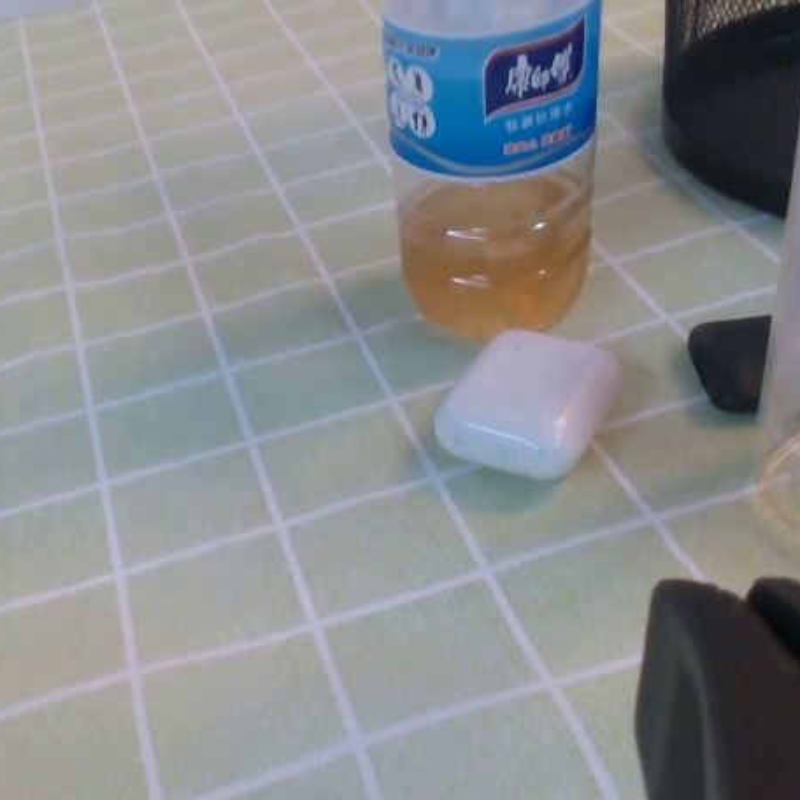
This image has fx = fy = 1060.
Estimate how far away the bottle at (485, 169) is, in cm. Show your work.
Physical size: about 6.0 cm
Edge pixels: (395, 169), (592, 169)
Size in the image = 592 - 395 = 197 px
Depth = focal length * physical size / size in the image = 1060 * 6.0 / 197 = 32.3 cm
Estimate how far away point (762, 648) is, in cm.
9.2
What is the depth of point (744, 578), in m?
0.27
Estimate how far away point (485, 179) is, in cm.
31.5
